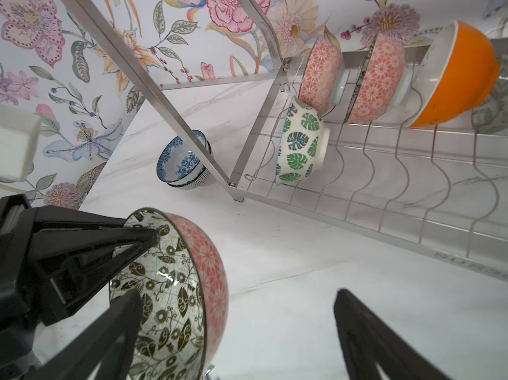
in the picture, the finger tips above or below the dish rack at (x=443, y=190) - below
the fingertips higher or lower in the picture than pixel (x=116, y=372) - higher
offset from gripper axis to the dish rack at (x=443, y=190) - right: 0.27 m and down: 0.05 m
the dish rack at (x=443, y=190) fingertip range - 0.33 m
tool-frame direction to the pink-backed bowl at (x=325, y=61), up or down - up
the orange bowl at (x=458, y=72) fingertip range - 0.30 m
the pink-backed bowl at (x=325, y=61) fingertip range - 0.31 m
